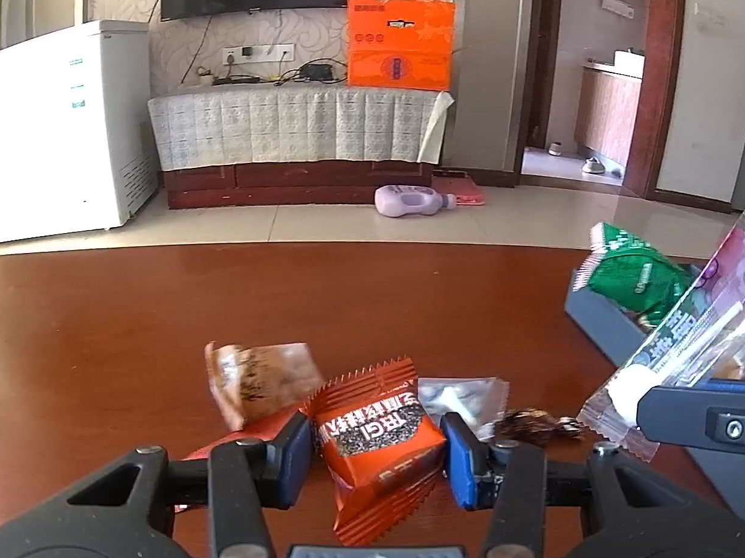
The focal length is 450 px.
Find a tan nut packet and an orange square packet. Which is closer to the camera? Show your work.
Tan nut packet: pixel (250, 383), depth ≈ 23.1 cm
Orange square packet: pixel (380, 443), depth ≈ 13.3 cm
Depths: 13.3 < 23.1
Closer to the camera: orange square packet
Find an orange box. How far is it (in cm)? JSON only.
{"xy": [371, 67], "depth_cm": 156.0}
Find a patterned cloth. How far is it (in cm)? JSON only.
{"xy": [296, 121], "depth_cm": 163.0}
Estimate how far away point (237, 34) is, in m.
1.732
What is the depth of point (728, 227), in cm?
221.2
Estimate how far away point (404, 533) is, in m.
0.197
